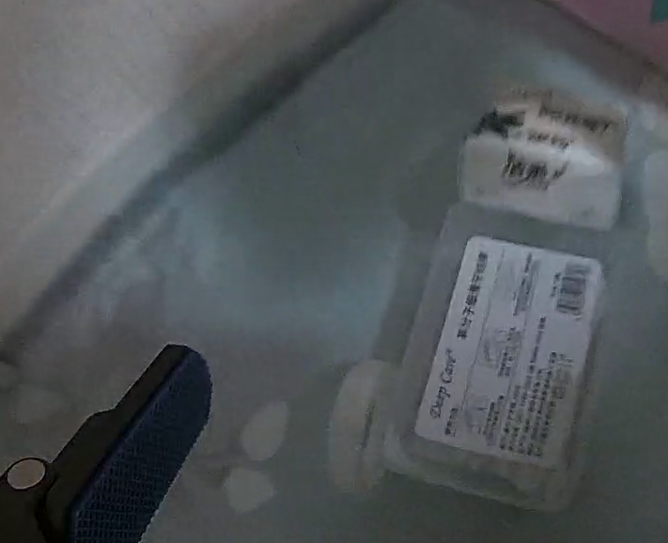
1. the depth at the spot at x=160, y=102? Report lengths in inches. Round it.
Roughly 8 inches.
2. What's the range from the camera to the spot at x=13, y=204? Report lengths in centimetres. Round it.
Roughly 19 centimetres.
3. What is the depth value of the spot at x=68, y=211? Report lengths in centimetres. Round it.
Roughly 21 centimetres.
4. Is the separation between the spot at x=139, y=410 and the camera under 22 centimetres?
Yes.
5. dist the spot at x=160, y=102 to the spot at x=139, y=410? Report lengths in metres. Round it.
Roughly 0.14 metres.
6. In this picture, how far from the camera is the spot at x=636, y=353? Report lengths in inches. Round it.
Roughly 6 inches.
